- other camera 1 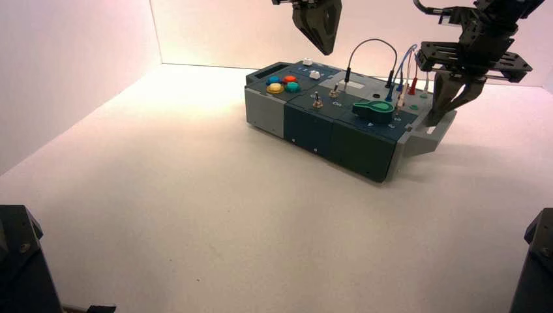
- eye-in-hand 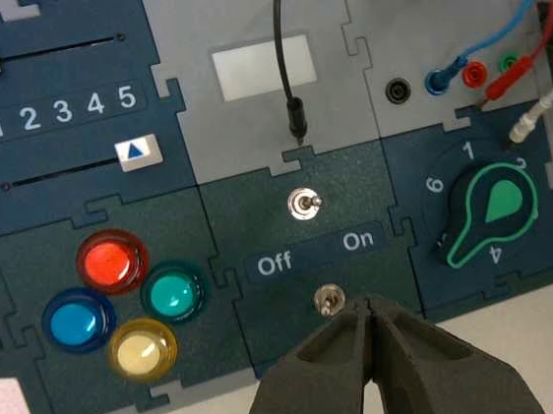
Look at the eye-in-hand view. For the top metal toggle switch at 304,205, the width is 1.8 centimeters.
